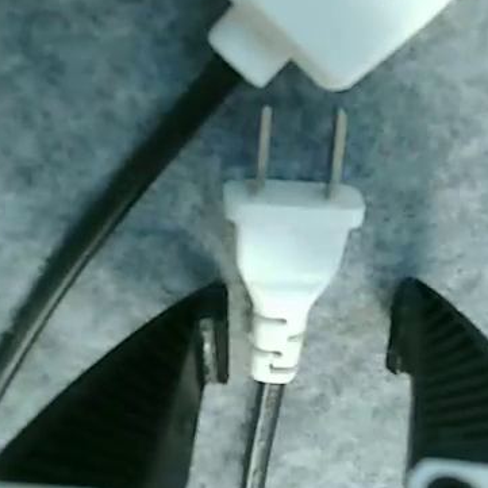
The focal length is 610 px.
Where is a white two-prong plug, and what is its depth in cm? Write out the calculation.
Location: (294, 226)
Opposite edges: (236, 252), (347, 234)
Span in the image = √((347 - 236)² + (252 - 234)²) = 112 px
Actual span ≈ 2.1 cm
Distance from the camera = focal length × actual span / span in the image = 610 × 2.1 / 112 = 11.4 cm
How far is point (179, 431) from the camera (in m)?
0.098
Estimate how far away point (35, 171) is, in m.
0.113
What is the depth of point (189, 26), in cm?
10.8
